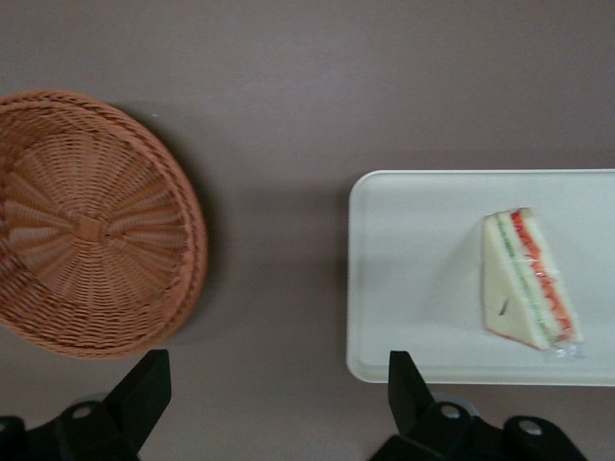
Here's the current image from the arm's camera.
From this vantage point, how far off is the spot at (158, 441)? Round it. Don't use digits. fifty-three centimetres
Camera-to-spot at (170, 44) range? Round it. Don't use digits. thirty-nine centimetres
what depth is the spot at (540, 412) at
Round it. Don't use digits. forty-eight centimetres
Depth estimate for the spot at (36, 227), please. Round it. Don't use digits. forty-three centimetres
